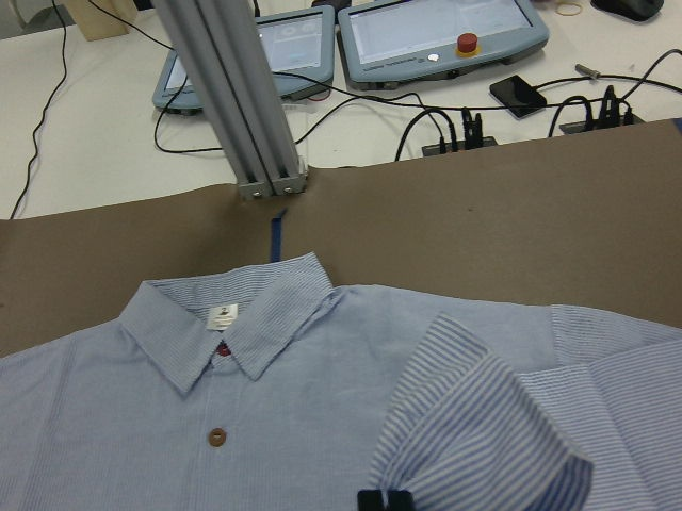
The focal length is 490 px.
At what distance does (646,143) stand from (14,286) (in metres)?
0.635

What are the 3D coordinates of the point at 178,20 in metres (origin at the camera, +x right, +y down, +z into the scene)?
(-0.118, -0.168, 0.354)

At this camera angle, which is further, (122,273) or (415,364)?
(122,273)

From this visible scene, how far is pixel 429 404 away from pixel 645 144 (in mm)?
421

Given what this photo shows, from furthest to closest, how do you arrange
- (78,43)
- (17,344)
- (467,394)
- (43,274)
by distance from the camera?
(78,43), (43,274), (17,344), (467,394)

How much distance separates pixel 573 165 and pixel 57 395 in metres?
0.504

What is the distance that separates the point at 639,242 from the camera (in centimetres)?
40.6

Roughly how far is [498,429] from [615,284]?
0.274 meters

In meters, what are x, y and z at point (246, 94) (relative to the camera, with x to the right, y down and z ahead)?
(-0.079, -0.131, 0.405)

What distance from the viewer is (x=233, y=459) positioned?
352mm

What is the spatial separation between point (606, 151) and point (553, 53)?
1.133 feet

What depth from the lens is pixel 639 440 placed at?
319 mm

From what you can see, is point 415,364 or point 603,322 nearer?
point 415,364

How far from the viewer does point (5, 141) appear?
0.845 meters

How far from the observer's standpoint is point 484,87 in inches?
28.26

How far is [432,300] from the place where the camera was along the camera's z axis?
406 millimetres

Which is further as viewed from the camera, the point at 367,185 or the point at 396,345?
the point at 367,185

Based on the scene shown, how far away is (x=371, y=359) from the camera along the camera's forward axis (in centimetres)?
38.4

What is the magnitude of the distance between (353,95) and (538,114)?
0.271 m

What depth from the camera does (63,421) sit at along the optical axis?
1.296ft

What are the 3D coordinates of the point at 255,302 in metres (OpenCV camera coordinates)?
(-0.075, 0.042, 0.425)

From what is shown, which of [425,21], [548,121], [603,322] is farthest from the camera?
[425,21]

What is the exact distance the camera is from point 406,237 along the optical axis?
45.0 centimetres
